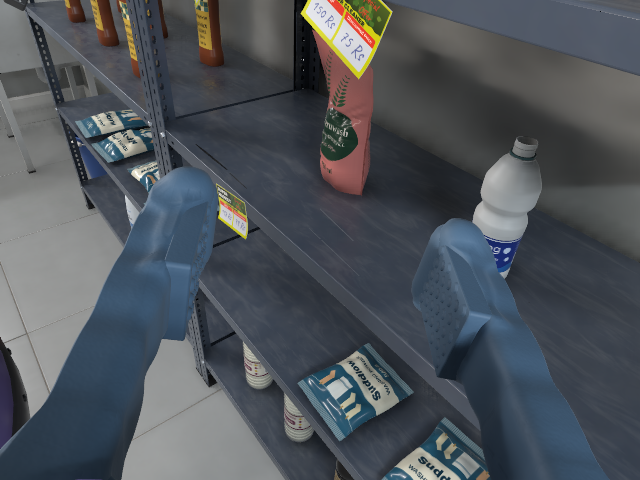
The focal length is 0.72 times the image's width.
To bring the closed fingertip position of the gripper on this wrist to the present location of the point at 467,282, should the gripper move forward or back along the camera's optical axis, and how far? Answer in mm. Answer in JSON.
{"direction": "back", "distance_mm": 22}

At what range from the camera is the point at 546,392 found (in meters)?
0.09

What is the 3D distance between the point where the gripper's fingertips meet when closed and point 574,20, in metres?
0.26

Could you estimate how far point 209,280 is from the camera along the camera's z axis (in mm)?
1174

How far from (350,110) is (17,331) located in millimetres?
1553

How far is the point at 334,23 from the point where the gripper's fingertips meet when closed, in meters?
0.39

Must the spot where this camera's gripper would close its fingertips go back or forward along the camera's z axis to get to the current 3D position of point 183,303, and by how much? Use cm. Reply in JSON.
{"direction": "back", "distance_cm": 3.6}

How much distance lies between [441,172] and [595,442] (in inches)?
20.94

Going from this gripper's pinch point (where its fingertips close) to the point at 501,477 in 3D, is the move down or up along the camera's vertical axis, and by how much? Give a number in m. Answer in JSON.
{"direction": "down", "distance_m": 0.044}

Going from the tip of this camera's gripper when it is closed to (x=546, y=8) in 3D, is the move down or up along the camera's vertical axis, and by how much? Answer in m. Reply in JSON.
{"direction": "up", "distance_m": 0.149}

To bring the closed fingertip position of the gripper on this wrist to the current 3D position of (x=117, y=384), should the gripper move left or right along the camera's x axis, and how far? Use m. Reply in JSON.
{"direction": "left", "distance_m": 0.031}

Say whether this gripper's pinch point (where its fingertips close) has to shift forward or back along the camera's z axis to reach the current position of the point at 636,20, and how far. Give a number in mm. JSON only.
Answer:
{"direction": "forward", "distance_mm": 129}

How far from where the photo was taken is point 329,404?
35.23 inches

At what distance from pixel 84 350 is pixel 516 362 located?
0.08 metres

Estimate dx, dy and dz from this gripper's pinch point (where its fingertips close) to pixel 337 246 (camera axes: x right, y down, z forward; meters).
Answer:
(0.026, 0.009, 0.560)

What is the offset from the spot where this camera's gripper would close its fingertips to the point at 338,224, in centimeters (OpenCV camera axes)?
(2.9, -2.5, 60.3)

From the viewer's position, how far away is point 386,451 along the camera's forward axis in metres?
0.85

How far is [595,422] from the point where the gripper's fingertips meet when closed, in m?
0.49

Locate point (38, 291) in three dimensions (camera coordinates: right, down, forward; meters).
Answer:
(-1.095, 0.200, 1.823)

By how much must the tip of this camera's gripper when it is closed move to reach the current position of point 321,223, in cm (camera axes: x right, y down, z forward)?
(0.2, -2.6, 60.3)
